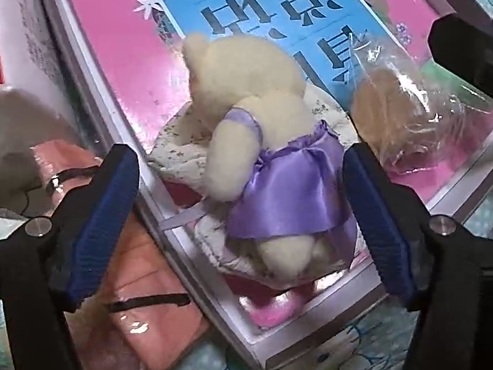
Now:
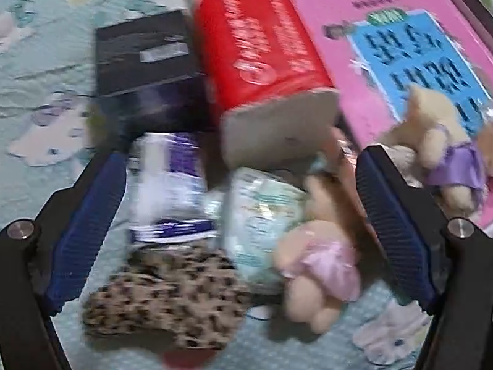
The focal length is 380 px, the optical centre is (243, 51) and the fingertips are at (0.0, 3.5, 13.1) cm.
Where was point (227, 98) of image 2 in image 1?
out of view
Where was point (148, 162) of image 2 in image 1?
out of view
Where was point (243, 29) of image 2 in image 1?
out of view
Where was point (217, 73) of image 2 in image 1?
out of view
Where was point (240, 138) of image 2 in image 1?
out of view
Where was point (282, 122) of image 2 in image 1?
out of view
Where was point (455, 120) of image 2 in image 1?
[286, 87]
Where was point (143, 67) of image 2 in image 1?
out of view
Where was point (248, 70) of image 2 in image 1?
out of view
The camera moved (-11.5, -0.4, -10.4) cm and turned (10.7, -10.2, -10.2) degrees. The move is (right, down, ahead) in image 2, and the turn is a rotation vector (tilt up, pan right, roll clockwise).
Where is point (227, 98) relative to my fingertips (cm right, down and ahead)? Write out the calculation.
Same point in image 1: out of view, so can't triangulate
Estimated depth ≈ 20.9 cm
Right of the camera = (x - centre x) * depth / focal length = (227 - 243) * 20.9 / 380 = -0.9 cm
Down from the camera = (y - centre y) * depth / focal length = (98 - 51) * 20.9 / 380 = 2.6 cm
Offset = (right, down, depth) - fingertips = (-0.9, 2.6, 20.9) - (0.0, 3.5, 13.1) = (-0.9, -0.9, 7.8) cm
Would the fingertips close on that exact spot? no
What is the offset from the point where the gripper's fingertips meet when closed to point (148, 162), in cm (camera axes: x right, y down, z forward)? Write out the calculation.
Same point in image 1: out of view, so can't triangulate
Estimated depth ≈ 22.4 cm
Right of the camera ≈ -5.9 cm
Down from the camera ≈ 6.9 cm
Offset = (right, down, depth) - fingertips = (-5.9, 6.9, 22.4) - (0.0, 3.5, 13.1) = (-5.9, 3.4, 9.3) cm
Would the fingertips close on that exact spot? no
